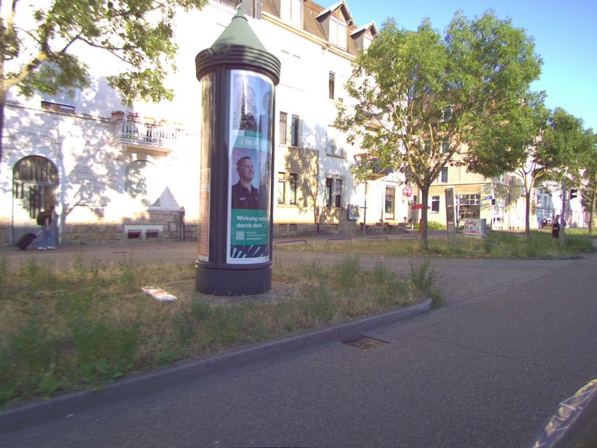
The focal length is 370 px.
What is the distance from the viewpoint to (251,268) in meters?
6.80

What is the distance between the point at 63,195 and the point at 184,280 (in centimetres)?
934

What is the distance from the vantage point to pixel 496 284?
9.10m

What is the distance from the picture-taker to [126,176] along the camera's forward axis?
15.7 metres

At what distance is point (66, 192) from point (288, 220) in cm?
1144

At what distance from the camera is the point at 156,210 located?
16388 mm

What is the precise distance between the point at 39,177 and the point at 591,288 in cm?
1741

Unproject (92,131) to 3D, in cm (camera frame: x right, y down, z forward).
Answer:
(-841, -365, 1458)

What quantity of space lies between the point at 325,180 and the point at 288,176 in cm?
328

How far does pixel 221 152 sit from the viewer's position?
659cm

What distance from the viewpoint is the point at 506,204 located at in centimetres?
4552

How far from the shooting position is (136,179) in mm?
16047

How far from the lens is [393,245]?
1697 centimetres

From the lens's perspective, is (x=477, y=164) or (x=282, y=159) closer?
(x=477, y=164)

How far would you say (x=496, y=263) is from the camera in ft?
41.6

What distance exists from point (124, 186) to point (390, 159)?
12587 millimetres

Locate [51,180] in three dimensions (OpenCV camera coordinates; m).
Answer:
(-9.63, -1.61, 13.82)

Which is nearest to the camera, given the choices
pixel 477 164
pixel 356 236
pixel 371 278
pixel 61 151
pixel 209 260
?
pixel 209 260

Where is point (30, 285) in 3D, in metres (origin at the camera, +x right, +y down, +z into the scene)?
(-4.52, 1.00, 5.97)

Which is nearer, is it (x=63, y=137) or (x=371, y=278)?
(x=371, y=278)

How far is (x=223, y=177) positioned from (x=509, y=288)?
6.69m

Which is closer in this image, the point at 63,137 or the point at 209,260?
the point at 209,260

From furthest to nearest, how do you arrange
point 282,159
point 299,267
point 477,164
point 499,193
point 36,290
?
point 499,193 → point 282,159 → point 477,164 → point 299,267 → point 36,290
